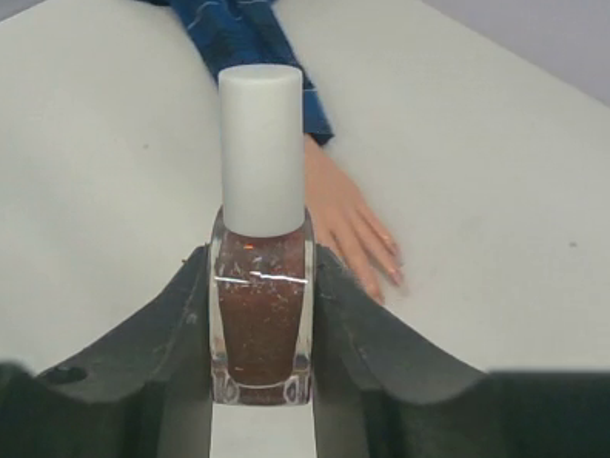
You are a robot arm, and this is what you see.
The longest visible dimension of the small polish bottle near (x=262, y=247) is 6.7 cm.
